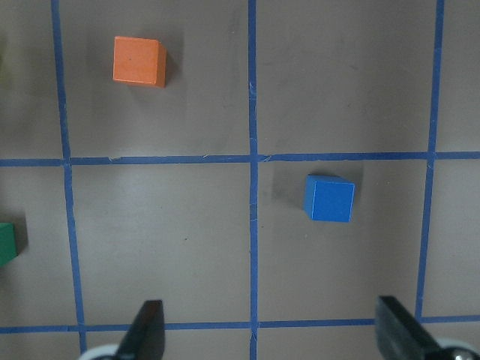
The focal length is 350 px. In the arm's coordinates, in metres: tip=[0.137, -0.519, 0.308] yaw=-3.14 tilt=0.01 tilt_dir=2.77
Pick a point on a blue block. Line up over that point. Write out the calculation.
Blue block: at (328, 194)
Going straight down, the gripper lands at: (248, 200)
Gap right in the image ≈ 0.097 m
Gap up in the image ≈ 0.014 m
Image right, in the arm's axes = (cos(yaw), sin(yaw)) = (cos(-3.14), sin(-3.14)) = (-1.000, -0.002)
Image up, in the arm's axes = (-sin(yaw), cos(yaw)) = (0.002, -1.000)
Move = gap right × image right + gap up × image up = 0.097 × (-1.000, -0.002) + 0.014 × (0.002, -1.000) = (-0.097, -0.014) m
Goal = tip + move = (0.137, -0.519) + (-0.097, -0.014) = (0.040, -0.533) m
Distance to move = √((-0.097)² + (-0.014)²) = 0.098 m
Lined up before the move (within 0.02 m)? 0.098 ≥ 0.02, so no
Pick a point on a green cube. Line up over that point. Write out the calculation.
Green cube: at (7, 235)
Going straight down, the gripper lands at: (248, 200)
Gap right in the image ≈ -0.319 m
Gap up in the image ≈ -0.039 m
Image right, in the arm's axes = (cos(yaw), sin(yaw)) = (cos(-3.14), sin(-3.14)) = (-1.000, -0.002)
Image up, in the arm's axes = (-sin(yaw), cos(yaw)) = (0.002, -1.000)
Move = gap right × image right + gap up × image up = -0.319 × (-1.000, -0.002) + (-0.039) × (0.002, -1.000) = (0.319, 0.040) m
Goal = tip + move = (0.137, -0.519) + (0.319, 0.040) = (0.456, -0.479) m
Distance to move = √(0.319² + 0.040²) = 0.321 m
Lined up before the move (within 0.02 m)? 0.321 ≥ 0.02, so no
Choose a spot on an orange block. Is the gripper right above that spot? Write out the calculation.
Orange block: at (139, 58)
Going straight down, the gripper lands at: (248, 200)
Gap right in the image ≈ -0.123 m
Gap up in the image ≈ 0.174 m
Image right, in the arm's axes = (cos(yaw), sin(yaw)) = (cos(-3.14), sin(-3.14)) = (-1.000, -0.002)
Image up, in the arm's axes = (-sin(yaw), cos(yaw)) = (0.002, -1.000)
Move = gap right × image right + gap up × image up = -0.123 × (-1.000, -0.002) + 0.174 × (0.002, -1.000) = (0.123, -0.174) m
Goal = tip + move = (0.137, -0.519) + (0.123, -0.174) = (0.260, -0.693) m
Distance to move = √(0.123² + (-0.174)²) = 0.213 m
Lined up (within 0.02 m)? 0.213 ≥ 0.02, so no
